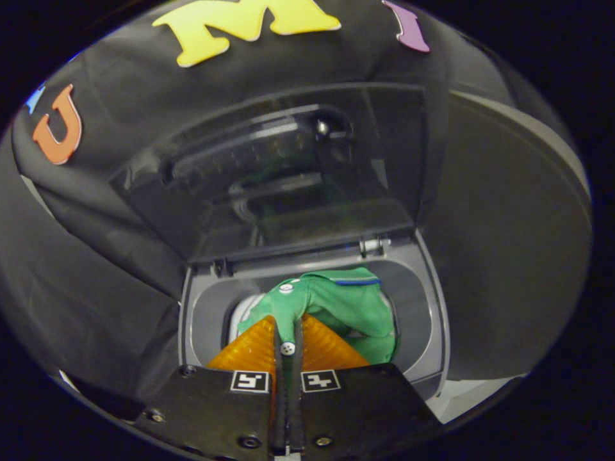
Note to self: check how much farther the grey top-loading washing machine near (425, 319) is from the camera than the spot at pixel (246, 361). Use cm. Answer: Approximately 15.5 cm.
Which lies at a shorter distance from the camera: the spot at pixel (188, 120) or the spot at pixel (299, 255)? Answer: Pretty sure it's the spot at pixel (299, 255).
Estimate the distance between the camera and the spot at pixel (442, 252). Use cm. Answer: Approximately 25.0 cm.
Please tell me whether the spot at pixel (205, 186) or the spot at pixel (399, 102) is farther from the camera. Answer: The spot at pixel (205, 186) is farther.
How far from the camera would you say the spot at pixel (218, 300) is in cm? Answer: Its depth is about 33.7 cm.
Let me check the distance from the spot at pixel (218, 300) to the grey top-loading washing machine near (425, 319). Use cm. Answer: Roughly 34.3 cm in a straight line.
